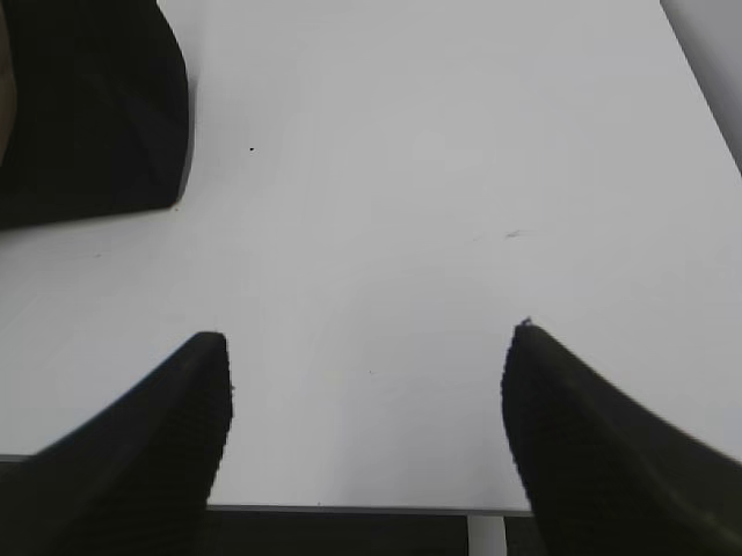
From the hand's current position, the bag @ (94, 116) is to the left.
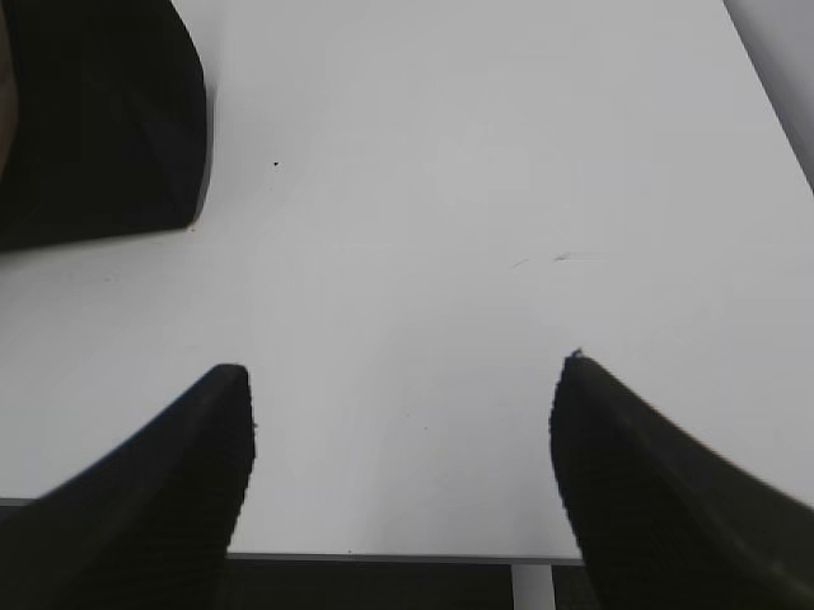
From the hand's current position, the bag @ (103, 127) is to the left.
